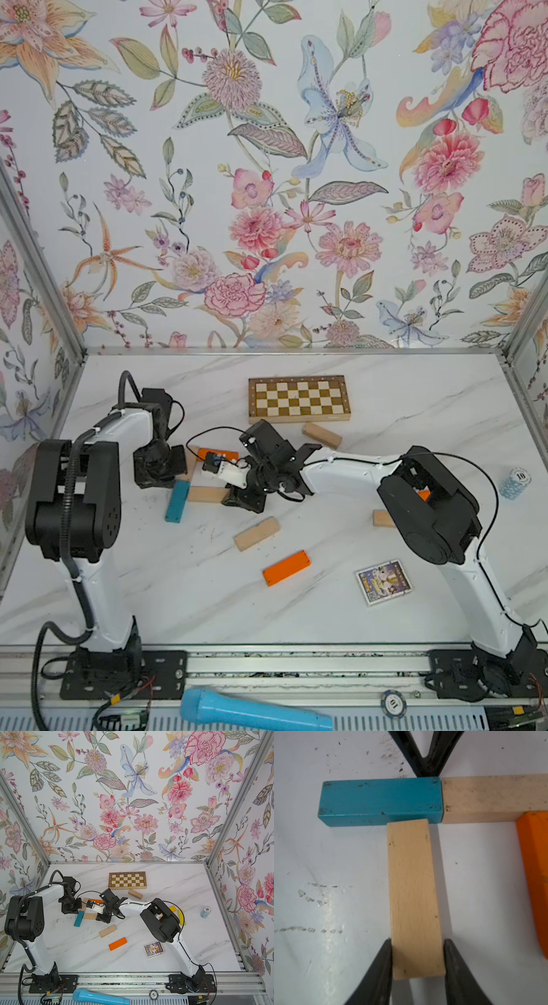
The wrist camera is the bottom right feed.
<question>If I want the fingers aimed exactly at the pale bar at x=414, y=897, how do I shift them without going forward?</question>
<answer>0.2 centimeters left / 2.9 centimeters up</answer>
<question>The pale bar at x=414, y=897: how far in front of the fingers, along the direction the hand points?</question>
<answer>1.1 centimeters</answer>
